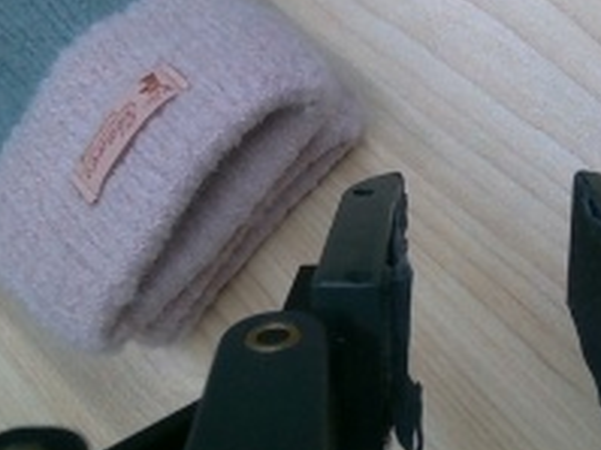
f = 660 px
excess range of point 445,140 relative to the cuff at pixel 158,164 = 2.8 centimeters.
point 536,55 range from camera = 16.8 centimeters.
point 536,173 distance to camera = 16.1 centimeters.
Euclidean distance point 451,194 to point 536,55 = 4.6 centimeters.
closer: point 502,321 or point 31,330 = Point 502,321.
